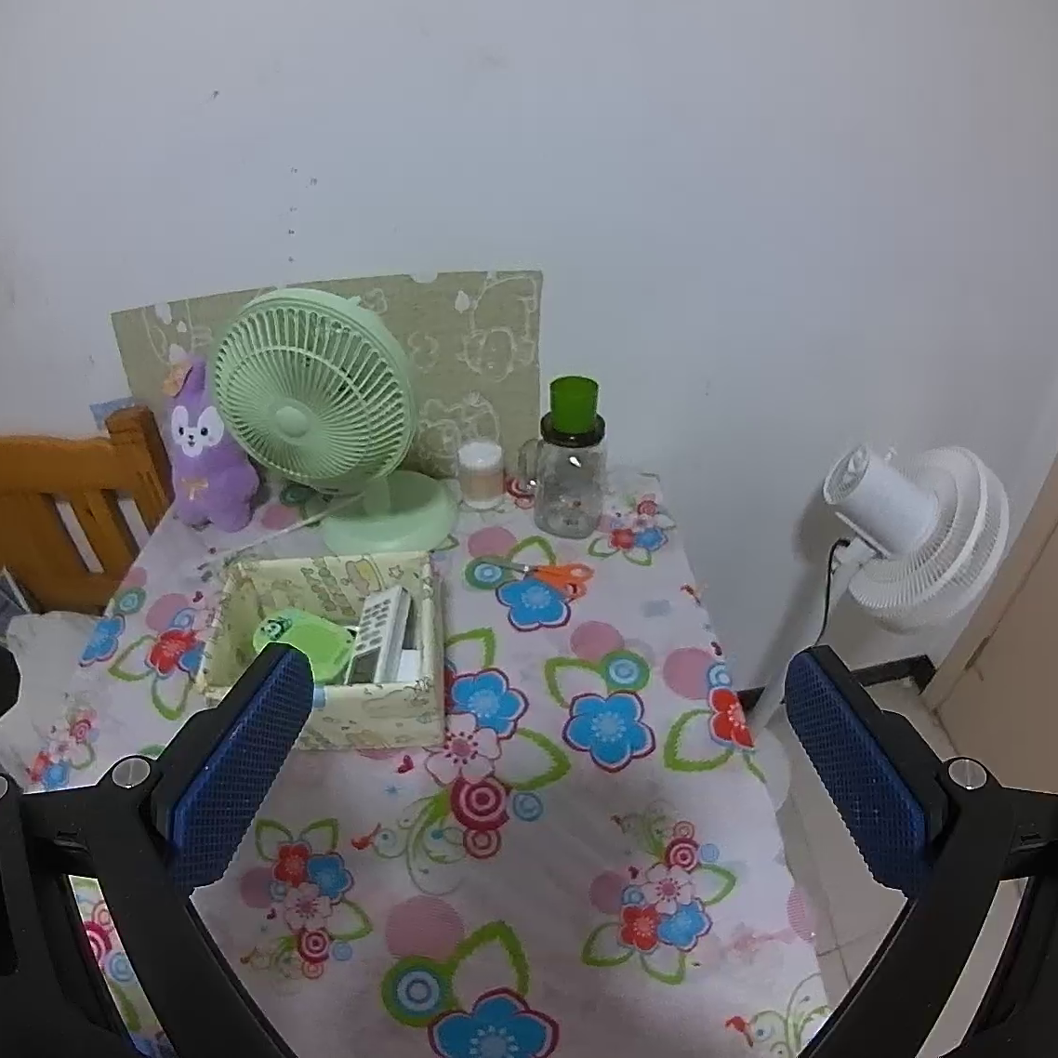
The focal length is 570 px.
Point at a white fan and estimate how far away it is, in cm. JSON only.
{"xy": [926, 518], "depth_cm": 67.7}
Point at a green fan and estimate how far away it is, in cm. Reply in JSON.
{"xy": [311, 384], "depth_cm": 47.0}
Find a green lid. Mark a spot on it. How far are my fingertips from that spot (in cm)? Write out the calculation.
Where the fingertips would meet: at (552, 643), depth ≈ 12.9 cm
Green lid: at (575, 397), depth ≈ 60.1 cm
Forward = object depth - fingertip depth = 60.1 - 12.9 = 47.2 cm
Right of the fingertips ≈ 2.8 cm
Down from the fingertips ≈ -13.0 cm
Total distance = √(forward² + right² + down²) = √(47.2² + 2.8² + (-13.0)²) = 49.0 cm
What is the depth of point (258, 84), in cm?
47.9
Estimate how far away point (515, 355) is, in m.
0.72
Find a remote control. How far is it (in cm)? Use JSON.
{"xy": [384, 614], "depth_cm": 49.4}
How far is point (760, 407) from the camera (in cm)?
79.5
